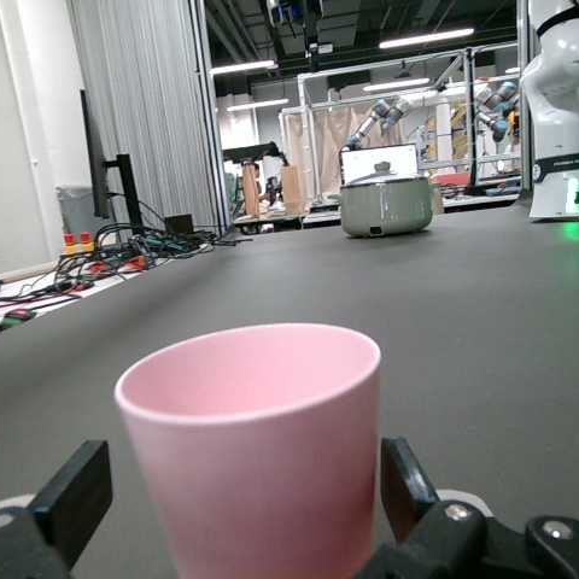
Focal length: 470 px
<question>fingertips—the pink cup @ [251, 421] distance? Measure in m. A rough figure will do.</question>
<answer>It measures 0.07 m.</answer>
